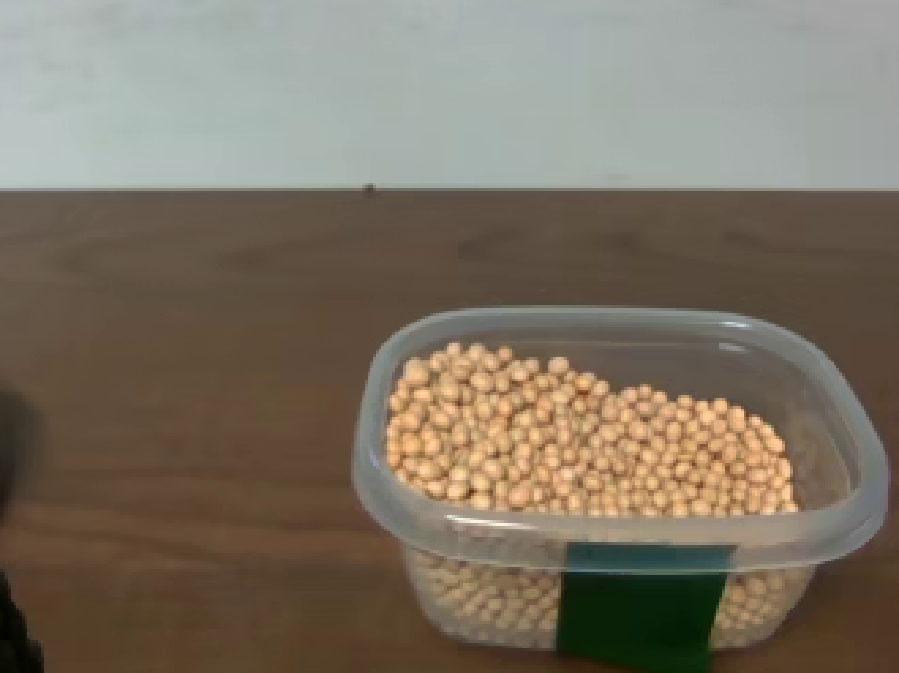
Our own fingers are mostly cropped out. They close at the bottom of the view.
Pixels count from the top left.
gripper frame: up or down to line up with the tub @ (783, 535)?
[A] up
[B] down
B
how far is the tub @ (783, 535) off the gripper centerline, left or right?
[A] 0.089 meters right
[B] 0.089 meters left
A
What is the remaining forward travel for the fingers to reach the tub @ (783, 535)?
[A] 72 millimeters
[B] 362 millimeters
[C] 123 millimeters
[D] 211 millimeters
C
